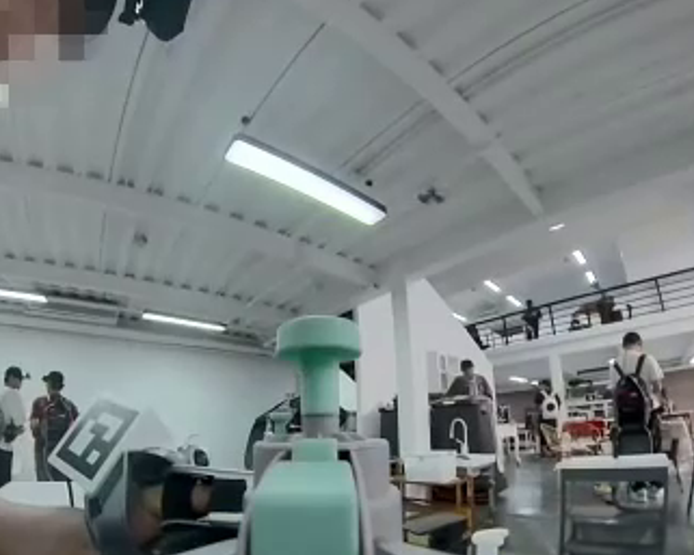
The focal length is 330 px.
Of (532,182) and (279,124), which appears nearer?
(279,124)

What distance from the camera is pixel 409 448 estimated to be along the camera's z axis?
2796 mm

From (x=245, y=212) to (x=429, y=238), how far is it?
1770 millimetres

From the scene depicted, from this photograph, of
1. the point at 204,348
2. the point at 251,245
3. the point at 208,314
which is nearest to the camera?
the point at 251,245

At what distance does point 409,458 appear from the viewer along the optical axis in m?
2.086

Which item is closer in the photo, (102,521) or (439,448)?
(102,521)

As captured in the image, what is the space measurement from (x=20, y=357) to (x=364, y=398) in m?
5.023

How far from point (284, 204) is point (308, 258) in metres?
0.707

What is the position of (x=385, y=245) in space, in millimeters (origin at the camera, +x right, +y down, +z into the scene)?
(397, -336, 3441)

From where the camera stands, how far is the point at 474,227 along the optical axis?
9.834ft

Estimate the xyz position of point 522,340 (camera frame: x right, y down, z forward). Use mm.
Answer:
(3197, 994, 5571)

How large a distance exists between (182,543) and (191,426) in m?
5.395

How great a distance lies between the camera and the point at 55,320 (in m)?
3.652

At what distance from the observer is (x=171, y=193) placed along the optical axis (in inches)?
97.03

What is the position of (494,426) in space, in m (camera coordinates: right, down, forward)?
(1.484, 1.380, 2.843)

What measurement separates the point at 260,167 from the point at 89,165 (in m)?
1.321

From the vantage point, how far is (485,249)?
2.981 metres

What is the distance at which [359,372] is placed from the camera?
12.689ft

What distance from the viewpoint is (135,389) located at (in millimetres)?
4167

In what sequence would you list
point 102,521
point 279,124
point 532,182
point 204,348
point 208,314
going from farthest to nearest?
point 204,348 > point 208,314 > point 532,182 > point 279,124 > point 102,521

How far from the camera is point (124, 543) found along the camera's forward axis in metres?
0.112

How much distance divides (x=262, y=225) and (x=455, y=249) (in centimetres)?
178.4

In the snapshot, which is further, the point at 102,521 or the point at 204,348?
the point at 204,348
